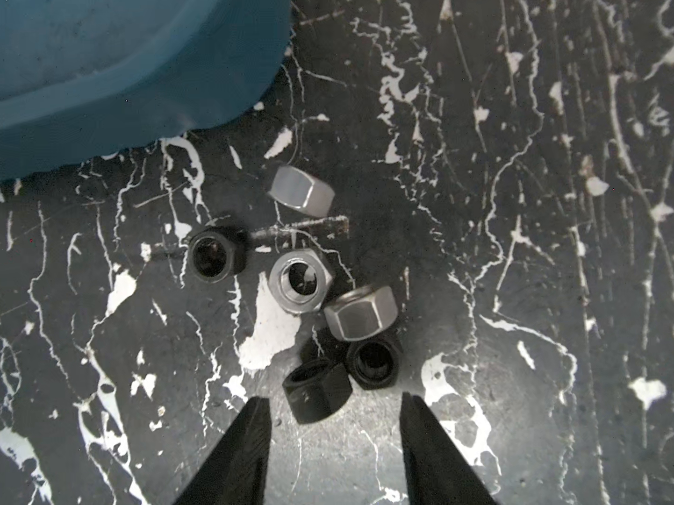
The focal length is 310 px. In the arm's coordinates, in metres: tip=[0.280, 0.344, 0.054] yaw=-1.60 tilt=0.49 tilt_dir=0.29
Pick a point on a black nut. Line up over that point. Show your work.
Black nut: at (316, 384)
Going straight down, the gripper lands at: (348, 377)
Gap right in the image ≈ -0.010 m
Gap up in the image ≈ 0.001 m
Image right, in the arm's axes = (cos(yaw), sin(yaw)) = (cos(-1.60), sin(-1.60)) = (-0.029, -1.000)
Image up, in the arm's axes = (-sin(yaw), cos(yaw)) = (1.000, -0.029)
Move = gap right × image right + gap up × image up = -0.010 × (-0.029, -1.000) + 0.001 × (1.000, -0.029) = (0.001, 0.010) m
Goal = tip + move = (0.280, 0.344) + (0.001, 0.010) = (0.281, 0.354) m
Length of the move = √(0.001² + 0.010²) = 0.010 m
Already lined up (within 0.02 m)? 0.010 < 0.02, so yes
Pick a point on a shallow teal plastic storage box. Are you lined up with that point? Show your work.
Shallow teal plastic storage box: at (101, 51)
Going straight down, the gripper lands at: (348, 377)
Gap right in the image ≈ -0.116 m
Gap up in the image ≈ 0.128 m
Image right, in the arm's axes = (cos(yaw), sin(yaw)) = (cos(-1.60), sin(-1.60)) = (-0.029, -1.000)
Image up, in the arm's axes = (-sin(yaw), cos(yaw)) = (1.000, -0.029)
Move = gap right × image right + gap up × image up = -0.116 × (-0.029, -1.000) + 0.128 × (1.000, -0.029) = (0.131, 0.112) m
Goal = tip + move = (0.280, 0.344) + (0.131, 0.112) = (0.411, 0.456) m
Length of the move = √(0.131² + 0.112²) = 0.172 m
Lined up (within 0.02 m)? 0.172 ≥ 0.02, so no
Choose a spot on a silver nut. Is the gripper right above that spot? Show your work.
Silver nut: at (304, 193)
Going straight down, the gripper lands at: (348, 377)
Gap right in the image ≈ -0.015 m
Gap up in the image ≈ 0.064 m
Image right, in the arm's axes = (cos(yaw), sin(yaw)) = (cos(-1.60), sin(-1.60)) = (-0.029, -1.000)
Image up, in the arm's axes = (-sin(yaw), cos(yaw)) = (1.000, -0.029)
Move = gap right × image right + gap up × image up = -0.015 × (-0.029, -1.000) + 0.064 × (1.000, -0.029) = (0.064, 0.013) m
Goal = tip + move = (0.280, 0.344) + (0.064, 0.013) = (0.344, 0.357) m
Length of the move = √(0.064² + 0.013²) = 0.065 m
Lined up (within 0.02 m)? 0.065 ≥ 0.02, so no
